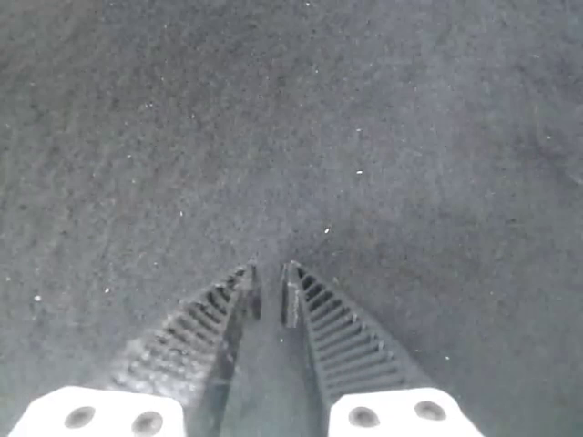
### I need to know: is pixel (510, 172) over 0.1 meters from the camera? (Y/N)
Y

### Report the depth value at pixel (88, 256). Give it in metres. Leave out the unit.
0.145

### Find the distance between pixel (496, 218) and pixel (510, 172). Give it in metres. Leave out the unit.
0.016

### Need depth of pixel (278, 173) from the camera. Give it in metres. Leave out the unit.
0.147

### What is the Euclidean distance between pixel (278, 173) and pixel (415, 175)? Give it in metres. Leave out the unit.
0.047

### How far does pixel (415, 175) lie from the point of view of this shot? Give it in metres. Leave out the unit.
0.142

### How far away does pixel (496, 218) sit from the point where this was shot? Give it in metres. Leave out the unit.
0.135

